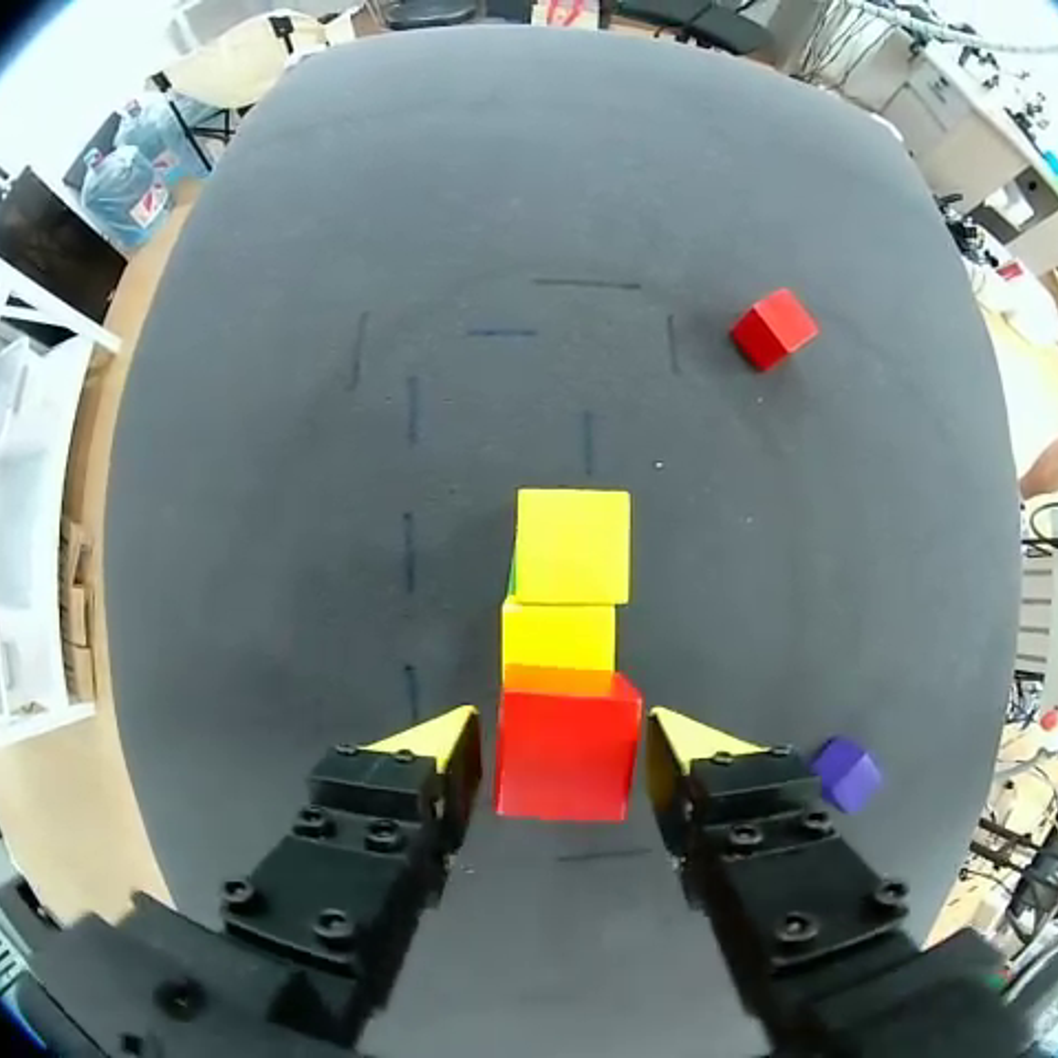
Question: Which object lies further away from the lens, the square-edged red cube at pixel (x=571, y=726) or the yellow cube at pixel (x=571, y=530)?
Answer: The yellow cube sits farther back.

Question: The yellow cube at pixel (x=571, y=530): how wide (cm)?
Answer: Probably around 3.0 centimeters.

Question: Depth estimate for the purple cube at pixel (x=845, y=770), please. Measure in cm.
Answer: Estimated at 19.2 centimeters.

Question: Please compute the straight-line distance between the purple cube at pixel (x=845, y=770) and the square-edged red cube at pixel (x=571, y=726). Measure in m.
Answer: ~0.198 meters

